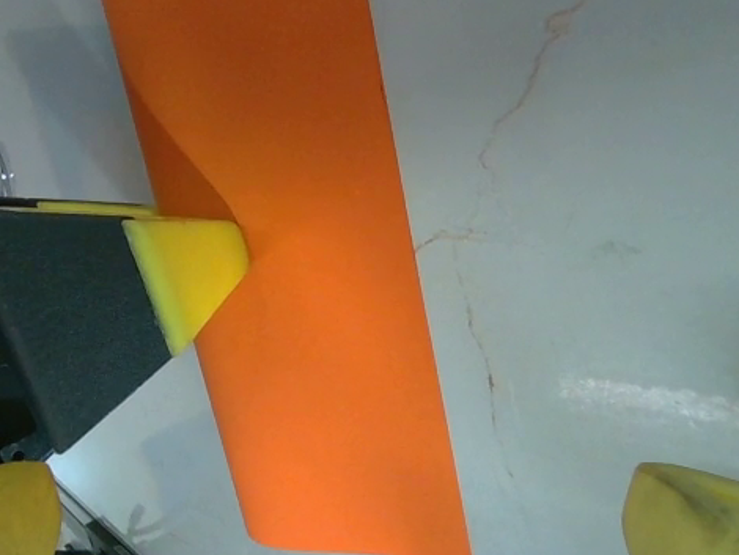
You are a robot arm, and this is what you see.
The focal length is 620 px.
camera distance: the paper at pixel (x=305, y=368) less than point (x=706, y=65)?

No

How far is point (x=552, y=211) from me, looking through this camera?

0.117 m

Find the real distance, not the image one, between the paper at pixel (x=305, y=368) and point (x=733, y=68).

0.143 m

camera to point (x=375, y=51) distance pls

0.136 m

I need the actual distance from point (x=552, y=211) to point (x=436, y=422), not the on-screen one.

0.067 m

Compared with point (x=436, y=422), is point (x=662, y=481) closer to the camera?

Yes

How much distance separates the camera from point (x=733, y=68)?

0.089 m

